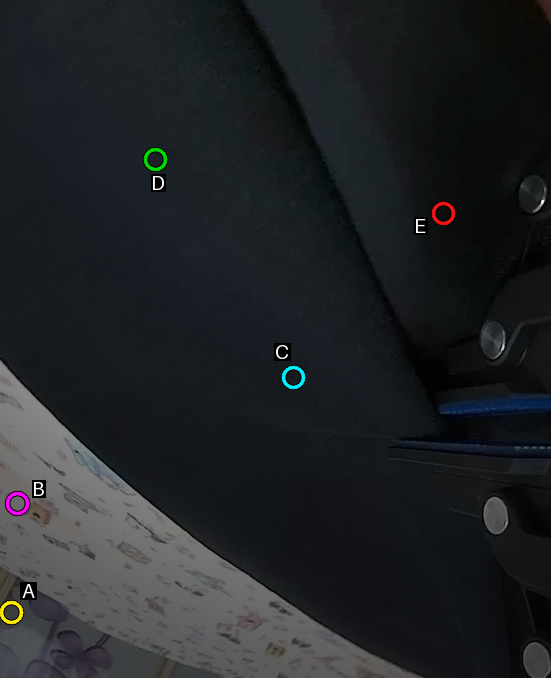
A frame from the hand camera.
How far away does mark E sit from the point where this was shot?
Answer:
Around 8.5 centimetres.
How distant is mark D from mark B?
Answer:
Around 32.6 centimetres.
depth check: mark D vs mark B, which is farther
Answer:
Mark B.
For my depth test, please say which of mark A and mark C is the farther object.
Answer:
Mark A.
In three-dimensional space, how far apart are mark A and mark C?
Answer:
Around 207.9 centimetres.
